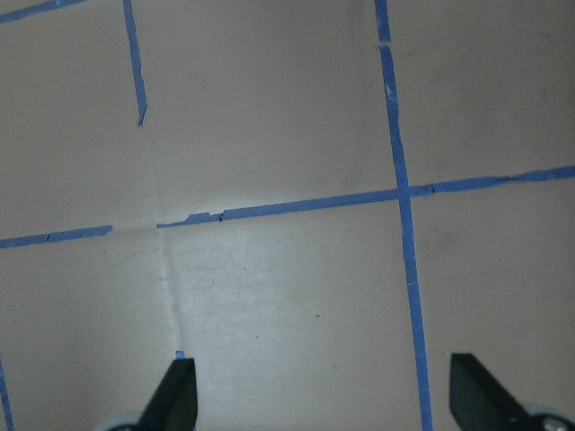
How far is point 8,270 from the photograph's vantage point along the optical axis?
483 mm

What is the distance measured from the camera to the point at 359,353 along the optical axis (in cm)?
41.3

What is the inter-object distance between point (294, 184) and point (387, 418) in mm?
251

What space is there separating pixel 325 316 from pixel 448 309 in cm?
11.6

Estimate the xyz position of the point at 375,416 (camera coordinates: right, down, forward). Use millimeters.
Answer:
(86, 201, 417)

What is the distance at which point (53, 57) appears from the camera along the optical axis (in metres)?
0.441

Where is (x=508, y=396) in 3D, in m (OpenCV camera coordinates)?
(0.060, 0.050, 0.115)

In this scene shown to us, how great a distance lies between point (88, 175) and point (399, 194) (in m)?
0.324

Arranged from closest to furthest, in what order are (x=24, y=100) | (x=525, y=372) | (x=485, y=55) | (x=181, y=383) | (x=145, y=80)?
(x=181, y=383) → (x=485, y=55) → (x=525, y=372) → (x=145, y=80) → (x=24, y=100)

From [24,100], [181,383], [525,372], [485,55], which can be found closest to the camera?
[181,383]

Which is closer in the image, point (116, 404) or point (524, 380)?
point (524, 380)

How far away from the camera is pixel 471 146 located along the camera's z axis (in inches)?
14.61

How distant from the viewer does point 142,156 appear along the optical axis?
1.423ft

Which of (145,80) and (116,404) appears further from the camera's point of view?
(116,404)

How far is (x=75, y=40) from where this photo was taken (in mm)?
434

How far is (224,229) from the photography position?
42.5 centimetres

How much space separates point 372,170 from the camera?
39.0 centimetres

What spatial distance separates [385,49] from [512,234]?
0.201m

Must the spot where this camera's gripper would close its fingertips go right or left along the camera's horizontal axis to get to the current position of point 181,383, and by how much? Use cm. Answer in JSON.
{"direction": "left", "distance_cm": 4.5}

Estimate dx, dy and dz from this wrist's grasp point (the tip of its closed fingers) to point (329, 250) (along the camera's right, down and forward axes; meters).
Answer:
(0.027, -0.023, 0.247)

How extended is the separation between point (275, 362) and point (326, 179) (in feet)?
0.642

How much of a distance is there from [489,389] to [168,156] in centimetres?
37.5

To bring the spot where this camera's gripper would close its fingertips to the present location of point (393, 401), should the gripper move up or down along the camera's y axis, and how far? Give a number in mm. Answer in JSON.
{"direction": "down", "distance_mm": 126}

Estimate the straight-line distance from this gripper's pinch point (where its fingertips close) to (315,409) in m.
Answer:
0.304

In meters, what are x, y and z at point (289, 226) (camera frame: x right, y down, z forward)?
(0.000, 0.011, 0.412)

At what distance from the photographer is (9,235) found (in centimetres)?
47.7

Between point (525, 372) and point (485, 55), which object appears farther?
point (525, 372)
